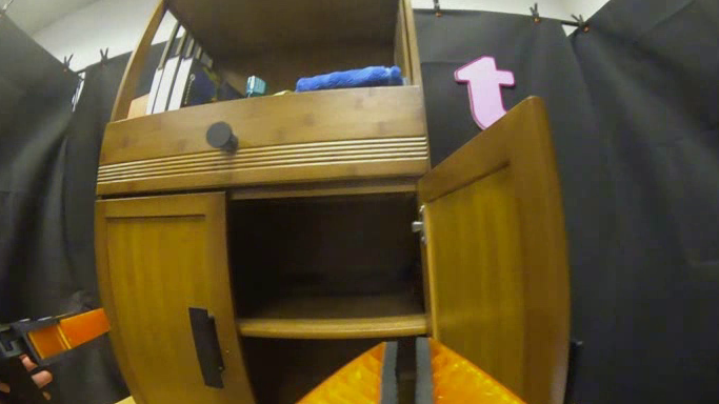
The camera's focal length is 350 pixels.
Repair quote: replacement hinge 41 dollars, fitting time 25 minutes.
What distance separates the cabinet at x=265, y=158 from the spot at x=473, y=17? Answer: 108.2 cm
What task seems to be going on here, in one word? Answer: Opening
camera to the spot at x=473, y=17 distance pls Answer: 105.1 cm
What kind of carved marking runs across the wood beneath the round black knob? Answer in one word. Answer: Grooves
Is the spot at x=672, y=184 further away from the camera than the spot at x=219, y=259? Return a boolean. Answer: true
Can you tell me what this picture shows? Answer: A wooden cabinet with one lower door open stands in front of black curtains, with orange gripper jaws at the bottom and a pink letter t hanging on the right.
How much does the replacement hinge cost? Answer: The replacement hinge costs 41 dollars.
